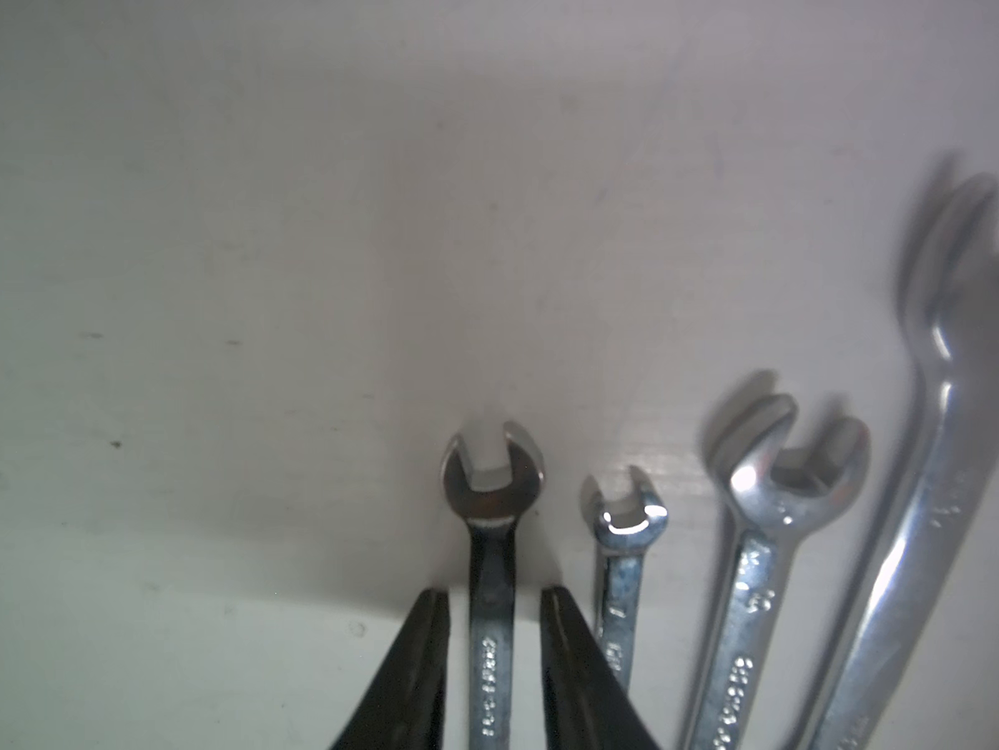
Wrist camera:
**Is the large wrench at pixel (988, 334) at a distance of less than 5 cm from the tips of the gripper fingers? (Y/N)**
N.

